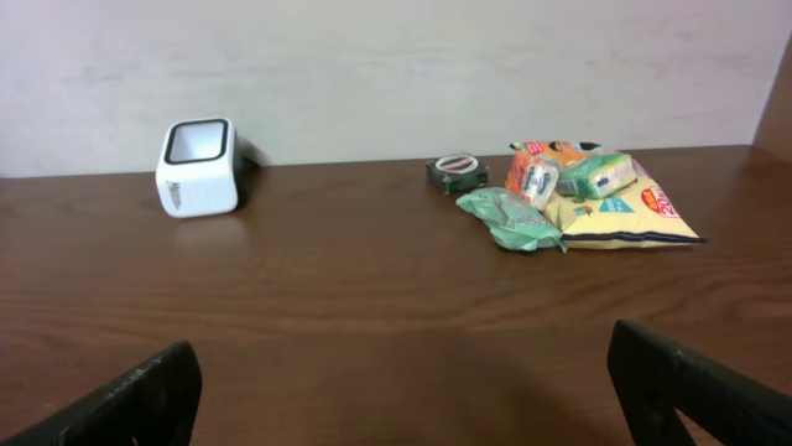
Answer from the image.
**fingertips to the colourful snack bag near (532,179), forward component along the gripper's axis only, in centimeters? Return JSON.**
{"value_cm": 34.2}

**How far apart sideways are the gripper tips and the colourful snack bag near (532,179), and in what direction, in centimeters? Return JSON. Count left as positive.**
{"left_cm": -14.9}

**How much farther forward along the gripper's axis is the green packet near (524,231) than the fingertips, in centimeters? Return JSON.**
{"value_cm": 28.0}

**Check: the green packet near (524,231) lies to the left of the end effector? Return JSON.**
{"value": false}

